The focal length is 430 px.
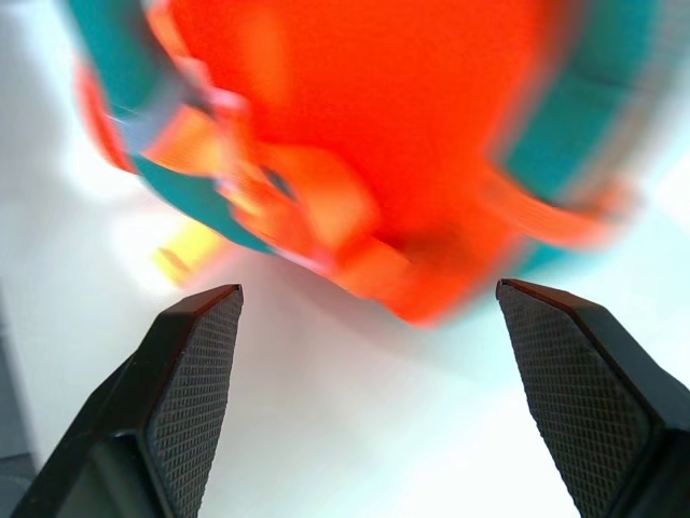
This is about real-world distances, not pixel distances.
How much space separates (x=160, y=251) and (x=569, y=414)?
218 millimetres

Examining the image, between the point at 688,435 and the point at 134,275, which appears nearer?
the point at 688,435

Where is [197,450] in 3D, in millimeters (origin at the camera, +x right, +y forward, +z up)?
(-24, 72, -33)

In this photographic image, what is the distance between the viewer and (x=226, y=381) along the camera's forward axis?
0.303 ft

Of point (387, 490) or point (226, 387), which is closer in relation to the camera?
point (226, 387)

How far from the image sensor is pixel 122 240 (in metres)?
0.242

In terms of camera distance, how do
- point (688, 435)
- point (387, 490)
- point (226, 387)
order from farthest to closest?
point (387, 490), point (226, 387), point (688, 435)

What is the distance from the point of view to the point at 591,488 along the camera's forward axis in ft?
0.218

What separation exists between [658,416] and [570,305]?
0.92 inches

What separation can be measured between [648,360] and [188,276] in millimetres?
208

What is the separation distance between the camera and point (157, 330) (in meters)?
0.072

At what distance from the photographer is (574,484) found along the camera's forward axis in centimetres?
7.1

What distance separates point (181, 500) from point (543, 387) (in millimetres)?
67

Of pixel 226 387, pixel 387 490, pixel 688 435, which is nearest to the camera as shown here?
pixel 688 435

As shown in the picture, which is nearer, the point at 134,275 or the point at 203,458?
the point at 203,458

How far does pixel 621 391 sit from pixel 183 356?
0.066 meters

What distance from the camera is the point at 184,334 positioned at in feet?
0.231

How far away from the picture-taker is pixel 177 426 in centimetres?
6.4

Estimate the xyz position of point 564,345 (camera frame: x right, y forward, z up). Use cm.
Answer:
(4.0, 7.5, -1.6)

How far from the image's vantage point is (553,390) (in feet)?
0.256

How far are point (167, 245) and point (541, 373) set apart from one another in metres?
0.209

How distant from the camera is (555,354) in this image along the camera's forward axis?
7.8cm

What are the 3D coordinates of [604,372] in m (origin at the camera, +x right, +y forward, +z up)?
(0.041, 0.065, -0.018)
